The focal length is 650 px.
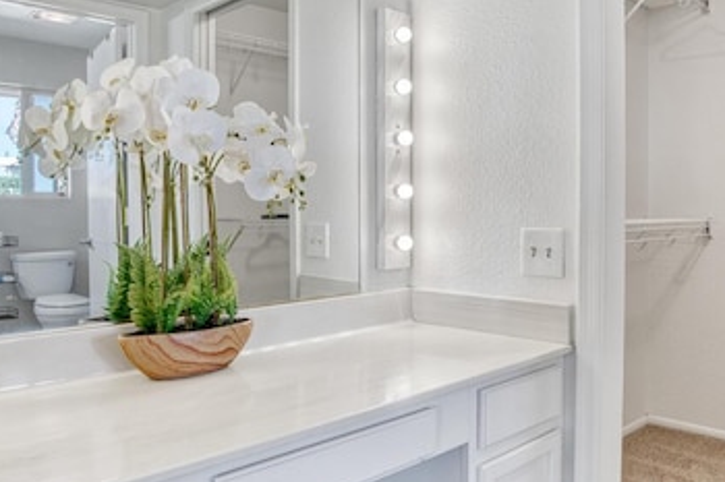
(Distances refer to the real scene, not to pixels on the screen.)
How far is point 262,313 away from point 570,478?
0.89m

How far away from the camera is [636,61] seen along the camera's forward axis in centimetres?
313

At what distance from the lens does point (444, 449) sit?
1.35 m

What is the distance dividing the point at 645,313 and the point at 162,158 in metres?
2.58

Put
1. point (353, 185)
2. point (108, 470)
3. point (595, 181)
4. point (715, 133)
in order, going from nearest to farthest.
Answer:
point (108, 470) → point (595, 181) → point (353, 185) → point (715, 133)

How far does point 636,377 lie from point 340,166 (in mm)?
2130

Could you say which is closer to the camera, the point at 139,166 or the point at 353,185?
the point at 139,166

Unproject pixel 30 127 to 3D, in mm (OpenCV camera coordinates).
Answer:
(-670, -231, 1331)

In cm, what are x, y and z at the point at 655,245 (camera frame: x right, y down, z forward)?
(143, 2, 312)

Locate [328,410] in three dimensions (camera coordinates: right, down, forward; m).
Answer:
(-0.06, 0.30, 1.17)

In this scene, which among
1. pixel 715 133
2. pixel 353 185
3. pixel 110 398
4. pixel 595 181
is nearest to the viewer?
pixel 110 398

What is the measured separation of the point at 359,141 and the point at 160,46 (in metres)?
0.63

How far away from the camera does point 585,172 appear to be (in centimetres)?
161

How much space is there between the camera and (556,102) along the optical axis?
5.53ft

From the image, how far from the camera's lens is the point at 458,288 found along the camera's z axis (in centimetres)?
193

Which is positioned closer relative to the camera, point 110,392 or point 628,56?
point 110,392

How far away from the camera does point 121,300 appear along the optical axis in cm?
144

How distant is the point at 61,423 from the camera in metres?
1.11

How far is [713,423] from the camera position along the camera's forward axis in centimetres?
306

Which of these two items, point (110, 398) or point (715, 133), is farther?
point (715, 133)

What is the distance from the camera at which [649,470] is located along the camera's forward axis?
8.91 ft

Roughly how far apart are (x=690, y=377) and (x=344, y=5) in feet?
8.10

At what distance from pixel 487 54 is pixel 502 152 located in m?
0.28
